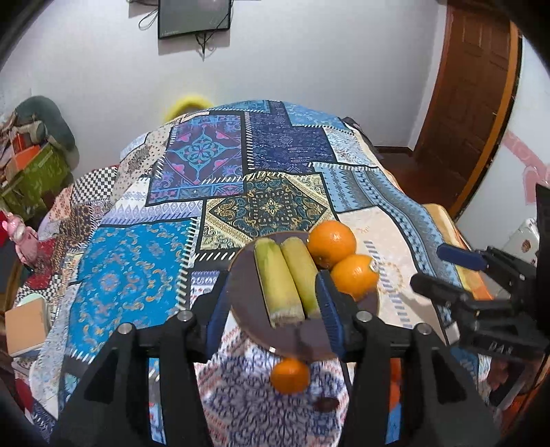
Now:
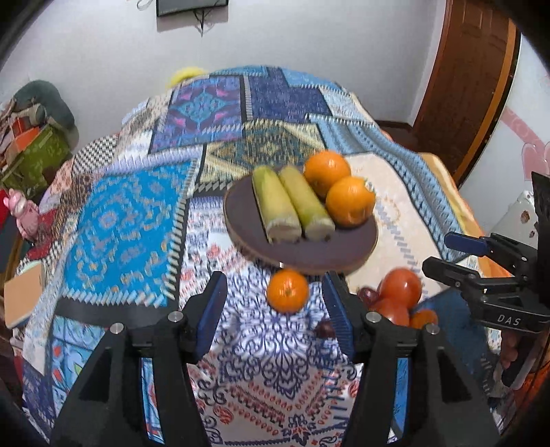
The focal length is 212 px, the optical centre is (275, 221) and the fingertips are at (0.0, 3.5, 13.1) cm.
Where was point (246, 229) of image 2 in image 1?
[250, 312]
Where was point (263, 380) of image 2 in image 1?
[267, 446]
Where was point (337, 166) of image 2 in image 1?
[342, 240]
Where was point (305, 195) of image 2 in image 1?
[308, 276]
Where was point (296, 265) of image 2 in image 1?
[298, 353]
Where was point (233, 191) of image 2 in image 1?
[236, 264]
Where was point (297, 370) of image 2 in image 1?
[297, 438]
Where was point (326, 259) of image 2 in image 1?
[326, 339]
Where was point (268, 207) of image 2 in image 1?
[272, 294]
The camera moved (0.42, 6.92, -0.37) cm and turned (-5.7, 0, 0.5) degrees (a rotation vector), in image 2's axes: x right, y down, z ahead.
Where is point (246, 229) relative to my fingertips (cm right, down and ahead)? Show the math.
Match in image 1: (250, 312)
Lens distortion: too large to triangulate
Estimated depth ≈ 22.6 cm
Right of the camera = (x − centre x) × depth ÷ focal length = (246 − 275) × 22.6 ÷ 212 = -3.1 cm
Down from the camera = (y − centre y) × depth ÷ focal length = (229 − 221) × 22.6 ÷ 212 = 0.9 cm
From the fingertips = (right, down, depth) − fingertips = (-3.1, 0.9, 22.6) − (0.0, 3.5, 13.1) = (-3.1, -2.6, 9.5) cm
Would closing now pinch that exact spot? no
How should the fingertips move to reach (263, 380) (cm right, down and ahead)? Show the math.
Match in image 1: (267, 446)
Lens distortion: too large to triangulate
Estimated depth ≈ 13.3 cm
Right of the camera ≈ -1.0 cm
Down from the camera ≈ 12.6 cm
From the fingertips = (right, down, depth) − fingertips = (-1.0, 12.6, 13.3) − (0.0, 3.5, 13.1) = (-1.0, 9.1, 0.2) cm
Would closing now pinch that exact spot? no
